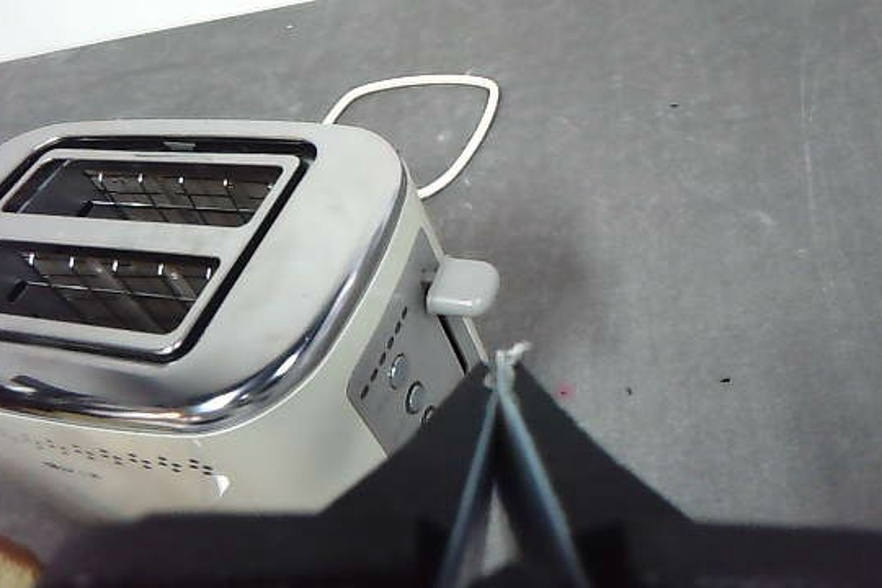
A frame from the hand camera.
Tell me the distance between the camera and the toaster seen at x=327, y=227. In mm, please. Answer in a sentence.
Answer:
The estimated depth of the toaster seen at x=327, y=227 from the camera is 284 mm.
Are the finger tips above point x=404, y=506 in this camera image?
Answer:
Yes.
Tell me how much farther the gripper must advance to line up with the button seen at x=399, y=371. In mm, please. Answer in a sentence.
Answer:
The forward distance from the fingertips along the tool axis to the button seen at x=399, y=371 is 144 mm.
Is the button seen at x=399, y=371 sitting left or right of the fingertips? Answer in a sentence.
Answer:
The button seen at x=399, y=371 is positioned to the gripper's left.
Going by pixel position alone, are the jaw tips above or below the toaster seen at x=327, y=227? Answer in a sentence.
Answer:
The jaw tips appear below the toaster seen at x=327, y=227 in the picture.
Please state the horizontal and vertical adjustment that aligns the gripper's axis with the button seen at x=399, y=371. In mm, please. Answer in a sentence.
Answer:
Aligning the claw with the button seen at x=399, y=371 in gripper coordinates takes 45 mm left and 89 mm down.
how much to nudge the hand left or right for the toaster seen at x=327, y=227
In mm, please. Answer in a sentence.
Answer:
Compared with the fingertips, the toaster seen at x=327, y=227 sits off to the side by 71 mm left.
